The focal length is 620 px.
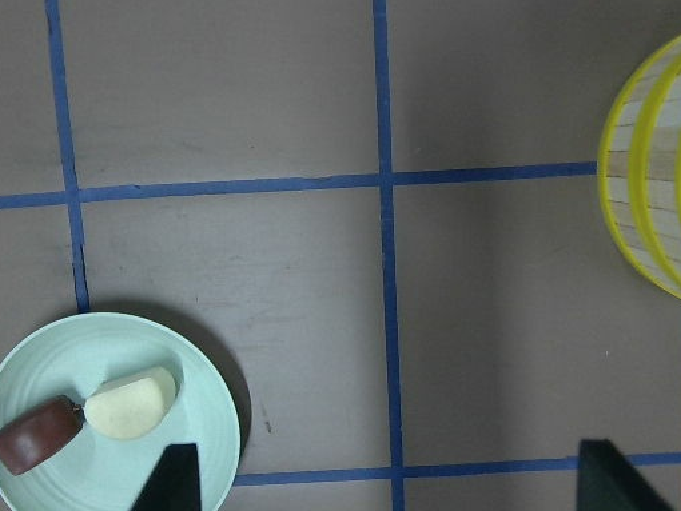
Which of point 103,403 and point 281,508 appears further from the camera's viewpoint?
point 281,508

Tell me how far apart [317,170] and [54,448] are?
0.287 m

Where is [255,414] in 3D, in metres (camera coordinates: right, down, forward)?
(-0.069, 0.128, 0.504)

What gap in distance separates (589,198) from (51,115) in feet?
1.363

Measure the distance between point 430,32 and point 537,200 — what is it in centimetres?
15.1

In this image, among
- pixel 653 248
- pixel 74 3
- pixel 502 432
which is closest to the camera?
pixel 653 248

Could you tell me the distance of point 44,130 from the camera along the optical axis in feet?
1.525

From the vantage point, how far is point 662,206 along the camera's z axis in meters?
0.380

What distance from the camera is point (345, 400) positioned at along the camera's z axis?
502 mm

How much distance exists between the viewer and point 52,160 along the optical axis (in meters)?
0.469

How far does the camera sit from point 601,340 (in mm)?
494

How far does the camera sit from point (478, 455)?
0.510 metres

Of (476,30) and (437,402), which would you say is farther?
(437,402)

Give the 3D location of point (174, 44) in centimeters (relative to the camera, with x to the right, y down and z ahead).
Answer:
(-12.4, -15.7, 45.5)

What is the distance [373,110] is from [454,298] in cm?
16.0

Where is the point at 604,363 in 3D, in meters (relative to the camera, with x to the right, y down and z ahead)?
(0.210, 0.086, 0.497)

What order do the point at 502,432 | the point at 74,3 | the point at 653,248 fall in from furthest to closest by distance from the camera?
the point at 502,432 → the point at 74,3 → the point at 653,248

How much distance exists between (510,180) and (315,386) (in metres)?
0.223

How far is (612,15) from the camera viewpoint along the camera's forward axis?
17.77 inches

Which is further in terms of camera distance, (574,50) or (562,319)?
(562,319)

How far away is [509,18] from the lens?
45.2cm

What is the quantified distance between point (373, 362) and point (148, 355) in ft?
0.584

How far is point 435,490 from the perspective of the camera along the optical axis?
0.515m
